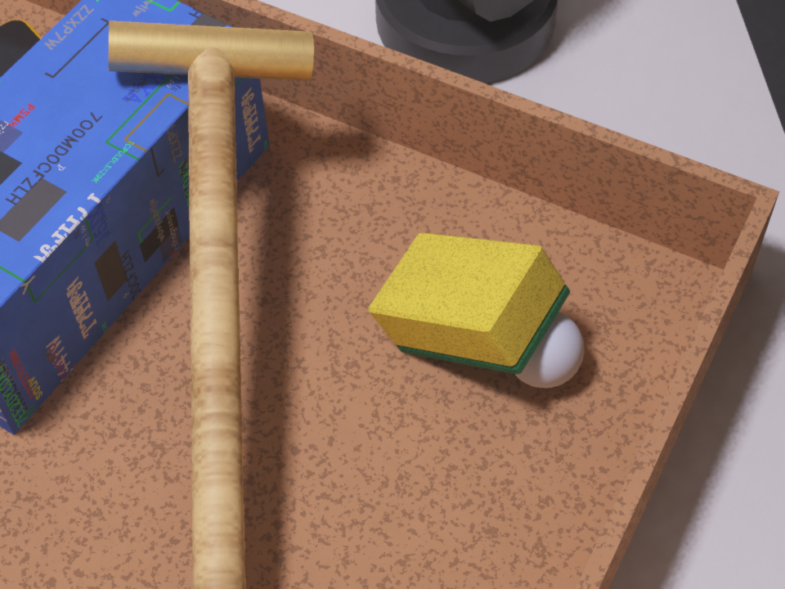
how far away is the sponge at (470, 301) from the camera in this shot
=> Depth: 730 millimetres.
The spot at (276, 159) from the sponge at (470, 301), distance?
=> I'd say 201 millimetres.
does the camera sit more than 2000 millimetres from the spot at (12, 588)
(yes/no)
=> no
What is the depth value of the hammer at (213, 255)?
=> Roughly 718 millimetres.
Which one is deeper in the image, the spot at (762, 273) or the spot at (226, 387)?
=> the spot at (762, 273)
